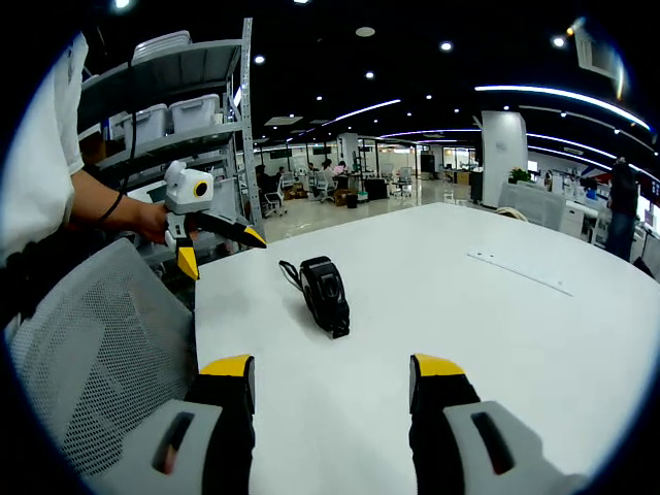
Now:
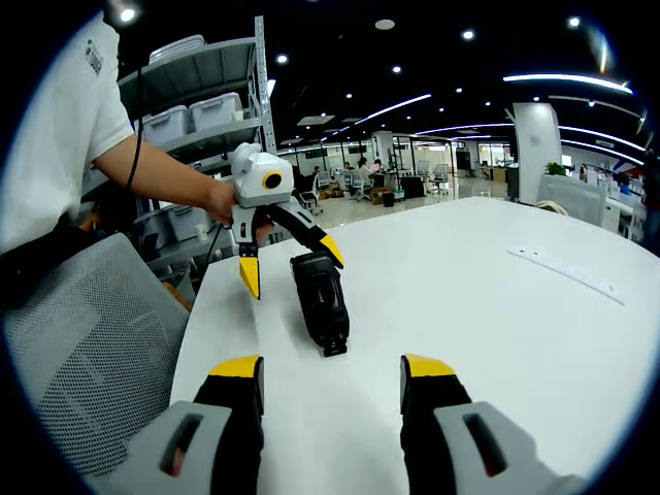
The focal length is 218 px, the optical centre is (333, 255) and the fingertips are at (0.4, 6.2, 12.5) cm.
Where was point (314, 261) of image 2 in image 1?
[321, 265]
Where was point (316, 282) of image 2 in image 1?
[325, 281]
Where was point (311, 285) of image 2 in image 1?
[322, 283]
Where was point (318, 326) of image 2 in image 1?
[326, 315]
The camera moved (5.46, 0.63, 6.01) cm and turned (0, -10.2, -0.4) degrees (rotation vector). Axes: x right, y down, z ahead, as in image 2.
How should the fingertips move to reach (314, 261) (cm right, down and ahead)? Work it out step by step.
Same point in image 1: (321, 265)
Lens distortion: small
Without the rotation = (321, 265) rotated by (0, 10.2, 0.4) degrees = (360, 265)
Disparity in x = 360 − 314 = 46 px
Pixels from centre = 360 − 333 = 27 px
Depth = (focal length × move right − pixels from centre × move ahead) / disparity = (218 × 5.46 − 27 × 6.01) / 46 = (1190.28 − 162.27) / 46 = 1028.01 / 46 = 22.3 cm
Right of the camera = (x − centre x) × depth / focal length = (314 − 333) × 22.3 / 218 = -1.9 cm
Down from the camera = (y − centre y) × depth / focal length = (261 − 255) × 22.3 / 218 = 0.6 cm
Offset = (right, down, depth) − fingertips = (-1.9, 0.6, 22.3) − (0.4, 6.2, 12.5) = (-2.3, -5.6, 9.8) cm
Between the fingers? no
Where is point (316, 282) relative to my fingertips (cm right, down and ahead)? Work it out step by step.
Same point in image 1: (325, 281)
Lens distortion: small
Without the rotation = (325, 281) rotated by (0, 10.2, 0.4) degrees = (364, 281)
Disparity in x = 364 − 316 = 48 px
Pixels from centre = 364 − 333 = 31 px
Depth = (focal length × move right − pixels from centre × move ahead) / disparity = (218 × 5.46 − 31 × 6.01) / 48 = (1190.28 − 186.31) / 48 = 1003.97 / 48 = 20.9 cm
Right of the camera = (x − centre x) × depth / focal length = (316 − 333) × 20.9 / 218 = -1.6 cm
Down from the camera = (y − centre y) × depth / focal length = (282 − 255) × 20.9 / 218 = 2.6 cm
Offset = (right, down, depth) − fingertips = (-1.6, 2.6, 20.9) − (0.4, 6.2, 12.5) = (-2.0, -3.6, 8.4) cm
Between the fingers? no
